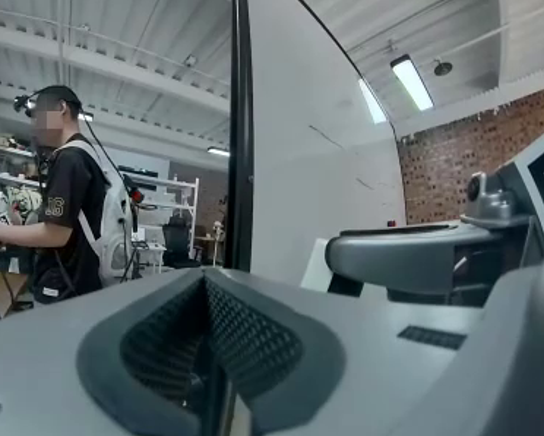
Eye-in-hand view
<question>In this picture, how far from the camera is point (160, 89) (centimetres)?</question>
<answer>Roughly 219.6 cm from the viewpoint.</answer>
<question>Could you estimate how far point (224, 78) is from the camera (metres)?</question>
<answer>2.413 m from the camera.</answer>
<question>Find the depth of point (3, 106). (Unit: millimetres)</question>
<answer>Point (3, 106) sits about 1647 mm away.</answer>
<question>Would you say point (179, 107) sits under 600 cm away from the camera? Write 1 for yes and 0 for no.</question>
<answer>1</answer>
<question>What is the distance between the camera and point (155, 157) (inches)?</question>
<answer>Depth: 159.0 in.</answer>
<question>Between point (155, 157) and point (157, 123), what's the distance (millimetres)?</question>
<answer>Roughly 773 mm.</answer>
